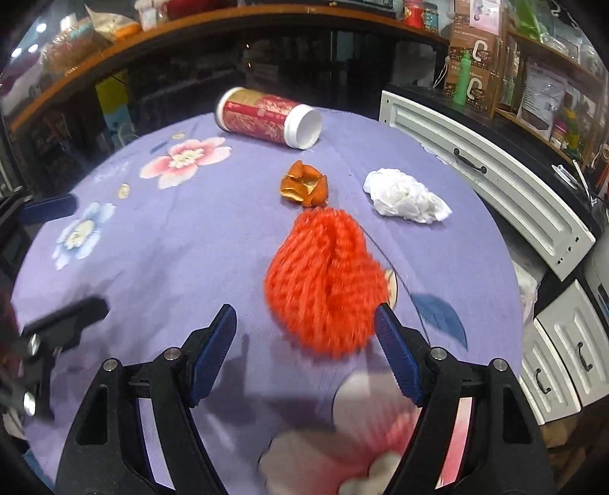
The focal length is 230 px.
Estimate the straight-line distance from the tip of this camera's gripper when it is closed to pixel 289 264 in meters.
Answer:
0.03

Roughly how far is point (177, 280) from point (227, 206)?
0.312ft

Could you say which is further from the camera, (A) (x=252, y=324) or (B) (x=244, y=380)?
(A) (x=252, y=324)

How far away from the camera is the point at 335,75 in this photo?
1.15 m

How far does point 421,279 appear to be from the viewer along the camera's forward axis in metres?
0.17

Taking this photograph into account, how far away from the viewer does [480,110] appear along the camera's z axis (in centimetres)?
51.5

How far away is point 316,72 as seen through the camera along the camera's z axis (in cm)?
115.9

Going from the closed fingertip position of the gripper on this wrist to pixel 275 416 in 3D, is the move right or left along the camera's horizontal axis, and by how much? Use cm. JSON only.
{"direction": "left", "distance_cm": 1.8}

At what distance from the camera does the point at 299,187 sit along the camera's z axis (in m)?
0.22

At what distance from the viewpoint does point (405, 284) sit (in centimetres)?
16.7

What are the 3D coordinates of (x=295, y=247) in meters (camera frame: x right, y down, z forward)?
(-0.006, 0.001, 0.136)

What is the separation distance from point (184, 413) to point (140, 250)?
0.672ft

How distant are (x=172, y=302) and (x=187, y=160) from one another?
0.826 feet

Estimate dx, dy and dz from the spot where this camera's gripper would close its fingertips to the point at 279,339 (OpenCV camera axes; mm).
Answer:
(-17, 24, 13)

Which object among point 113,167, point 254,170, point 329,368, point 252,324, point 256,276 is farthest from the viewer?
point 113,167

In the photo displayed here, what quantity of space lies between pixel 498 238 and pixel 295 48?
6.537 feet

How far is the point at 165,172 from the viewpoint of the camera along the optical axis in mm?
299

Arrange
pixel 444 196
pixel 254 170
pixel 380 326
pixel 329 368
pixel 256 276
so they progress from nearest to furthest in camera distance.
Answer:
1. pixel 380 326
2. pixel 329 368
3. pixel 256 276
4. pixel 444 196
5. pixel 254 170

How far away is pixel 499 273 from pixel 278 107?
1.071 ft

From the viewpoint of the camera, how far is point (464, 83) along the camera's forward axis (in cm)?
46.9

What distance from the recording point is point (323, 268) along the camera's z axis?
0.423ft

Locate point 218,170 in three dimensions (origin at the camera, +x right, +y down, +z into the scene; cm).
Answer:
(-11.5, -10.0, 28.5)

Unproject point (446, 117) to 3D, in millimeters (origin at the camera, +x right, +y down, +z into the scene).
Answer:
(388, -354, 486)

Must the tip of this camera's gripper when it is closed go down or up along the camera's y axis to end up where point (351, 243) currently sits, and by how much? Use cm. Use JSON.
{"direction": "up", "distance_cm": 3.8}

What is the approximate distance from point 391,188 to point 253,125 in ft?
0.72

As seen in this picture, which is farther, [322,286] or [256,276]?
[256,276]
